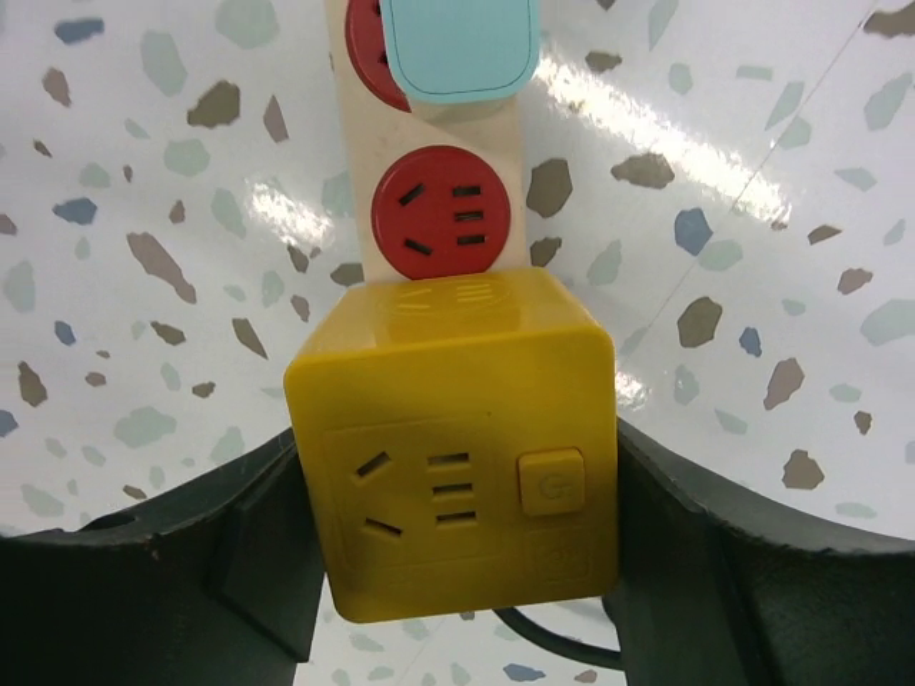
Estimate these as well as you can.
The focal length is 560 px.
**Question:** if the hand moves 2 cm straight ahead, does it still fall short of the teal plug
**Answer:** yes

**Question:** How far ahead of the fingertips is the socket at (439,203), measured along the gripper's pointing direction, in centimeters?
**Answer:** Roughly 4.3 cm ahead of the tips.

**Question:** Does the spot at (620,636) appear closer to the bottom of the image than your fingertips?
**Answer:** Yes.

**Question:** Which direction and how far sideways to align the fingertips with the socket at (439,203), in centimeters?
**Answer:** For the socket at (439,203): 0.6 cm to the left.

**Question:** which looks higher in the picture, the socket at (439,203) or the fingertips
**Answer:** The socket at (439,203) is higher in the picture.

